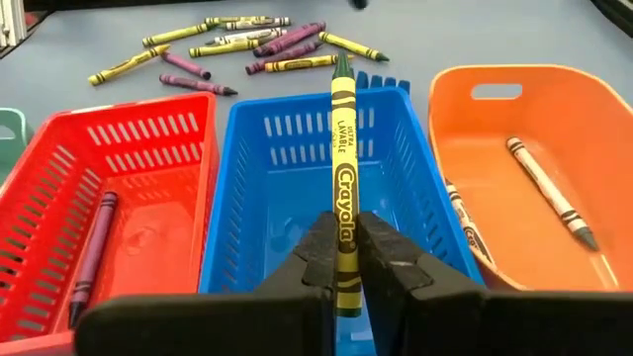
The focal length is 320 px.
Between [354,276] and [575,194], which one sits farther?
[575,194]

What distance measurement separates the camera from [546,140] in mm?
228

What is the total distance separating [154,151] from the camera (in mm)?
237

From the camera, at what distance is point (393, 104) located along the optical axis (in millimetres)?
209

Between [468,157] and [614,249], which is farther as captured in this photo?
[468,157]

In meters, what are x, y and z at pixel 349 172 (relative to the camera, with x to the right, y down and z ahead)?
(0.011, -0.002, 0.104)

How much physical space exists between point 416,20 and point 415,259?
0.39 meters

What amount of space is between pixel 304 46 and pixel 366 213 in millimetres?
289

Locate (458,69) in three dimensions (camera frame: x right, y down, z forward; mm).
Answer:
(93, -71, 210)

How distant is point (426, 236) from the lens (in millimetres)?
164

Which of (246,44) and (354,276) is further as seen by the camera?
(246,44)

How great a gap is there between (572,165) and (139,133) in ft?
0.97

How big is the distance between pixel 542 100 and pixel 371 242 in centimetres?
20.6

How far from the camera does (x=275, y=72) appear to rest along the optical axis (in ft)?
1.08

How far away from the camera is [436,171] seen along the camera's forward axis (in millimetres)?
159

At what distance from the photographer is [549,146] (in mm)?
226

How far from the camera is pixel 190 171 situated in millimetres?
245

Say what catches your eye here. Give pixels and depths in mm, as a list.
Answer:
- yellow crayon [342,157]: 105 mm
- blue tray [296,148]: 230 mm
